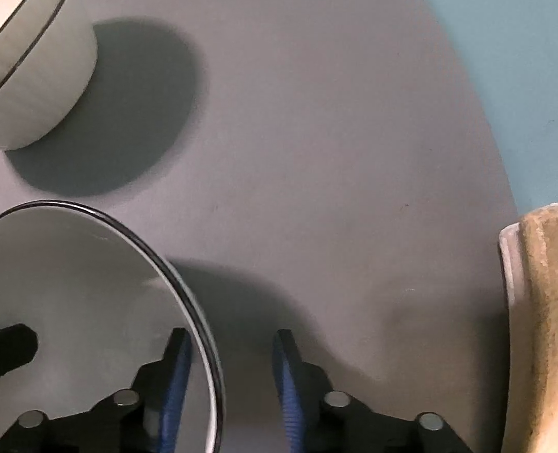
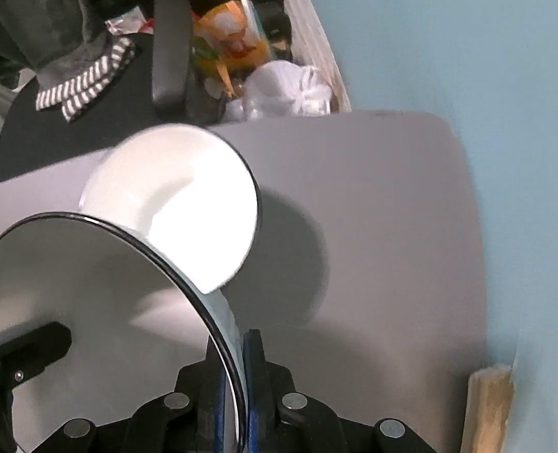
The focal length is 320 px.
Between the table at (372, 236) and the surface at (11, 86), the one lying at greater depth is the surface at (11, 86).
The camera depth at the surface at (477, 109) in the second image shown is 21.7 cm.
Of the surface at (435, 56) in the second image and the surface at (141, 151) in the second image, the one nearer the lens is the surface at (141, 151) in the second image.
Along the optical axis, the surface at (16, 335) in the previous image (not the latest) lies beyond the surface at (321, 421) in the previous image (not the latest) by 2.1 cm.
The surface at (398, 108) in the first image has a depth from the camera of 16.0 cm.
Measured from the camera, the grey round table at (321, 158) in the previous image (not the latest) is 15.4 cm away.
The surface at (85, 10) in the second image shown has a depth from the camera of 42.0 cm.
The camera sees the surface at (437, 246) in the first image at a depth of 15.1 cm.
